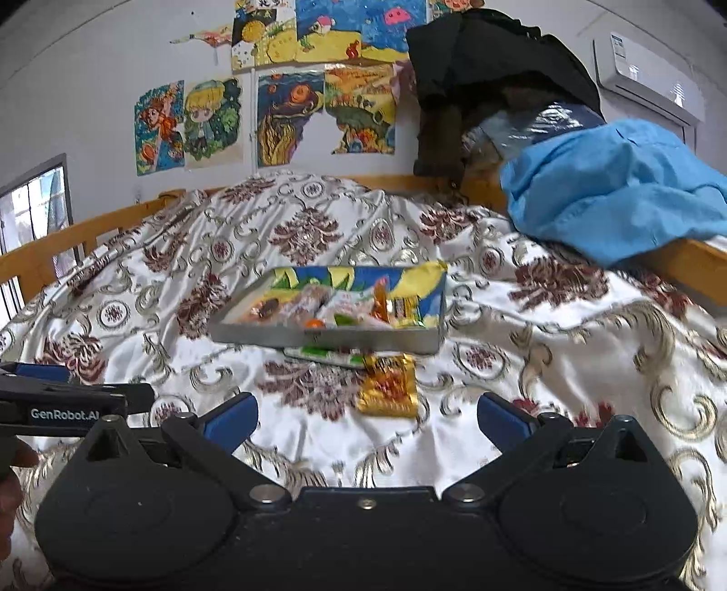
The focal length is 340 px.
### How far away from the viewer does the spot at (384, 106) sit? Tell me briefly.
The distance from the camera to the spot at (384, 106) is 111.6 centimeters.

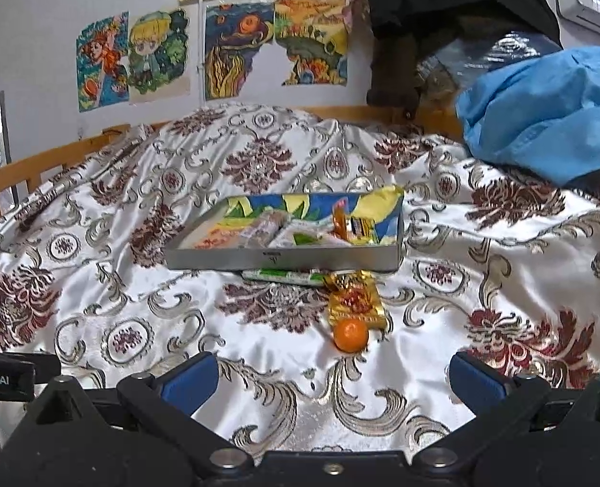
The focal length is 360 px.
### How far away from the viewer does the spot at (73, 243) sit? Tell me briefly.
The distance from the camera to the spot at (73, 243) is 56.1 centimeters.

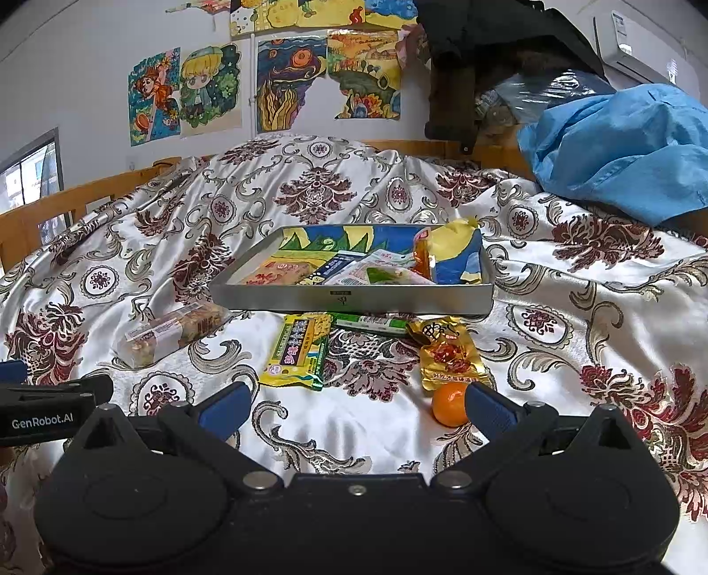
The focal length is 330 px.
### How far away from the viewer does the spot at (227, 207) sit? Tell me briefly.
The distance from the camera to the spot at (227, 207) is 62.6 centimeters.

